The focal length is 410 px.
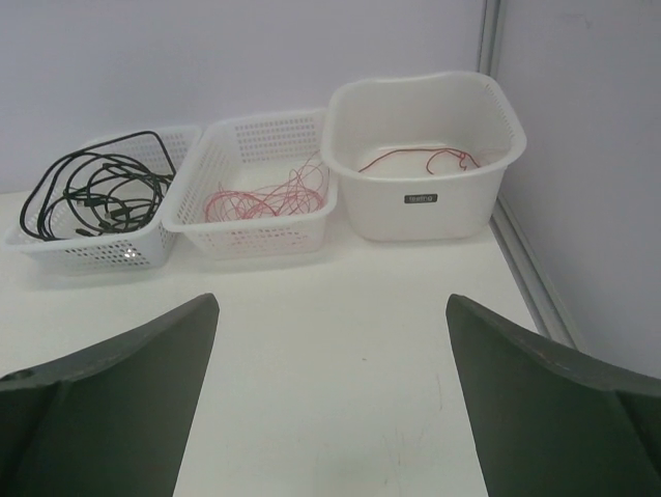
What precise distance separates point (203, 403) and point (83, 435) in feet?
1.570

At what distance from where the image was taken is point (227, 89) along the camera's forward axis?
0.812 meters

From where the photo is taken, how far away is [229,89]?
31.96 inches

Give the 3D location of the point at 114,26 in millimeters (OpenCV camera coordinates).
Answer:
(-384, -396, 729)

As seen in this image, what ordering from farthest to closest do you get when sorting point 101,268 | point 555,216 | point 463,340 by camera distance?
point 101,268 → point 555,216 → point 463,340

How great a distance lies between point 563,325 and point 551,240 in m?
0.125

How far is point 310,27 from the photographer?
73.9 centimetres

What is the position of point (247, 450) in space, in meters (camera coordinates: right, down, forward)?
(-0.094, 0.229, 0.460)

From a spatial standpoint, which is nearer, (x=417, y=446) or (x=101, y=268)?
(x=417, y=446)

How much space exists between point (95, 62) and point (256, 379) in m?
0.669

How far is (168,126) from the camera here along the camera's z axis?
861 millimetres

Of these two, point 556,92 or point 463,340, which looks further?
point 556,92

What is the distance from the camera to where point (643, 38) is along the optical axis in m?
0.391

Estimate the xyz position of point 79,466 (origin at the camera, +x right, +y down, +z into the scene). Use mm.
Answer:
(-45, 39, 72)

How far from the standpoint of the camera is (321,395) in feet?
1.636

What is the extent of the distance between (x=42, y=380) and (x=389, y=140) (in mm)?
857

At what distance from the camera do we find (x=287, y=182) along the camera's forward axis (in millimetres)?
852

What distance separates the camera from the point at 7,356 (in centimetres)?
59.8

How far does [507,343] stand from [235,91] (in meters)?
0.827

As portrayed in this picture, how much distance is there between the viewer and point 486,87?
28.11 inches

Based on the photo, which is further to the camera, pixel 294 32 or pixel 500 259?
pixel 294 32

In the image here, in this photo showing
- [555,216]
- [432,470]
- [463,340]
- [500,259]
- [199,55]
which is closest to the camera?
[463,340]

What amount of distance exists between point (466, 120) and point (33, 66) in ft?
2.738
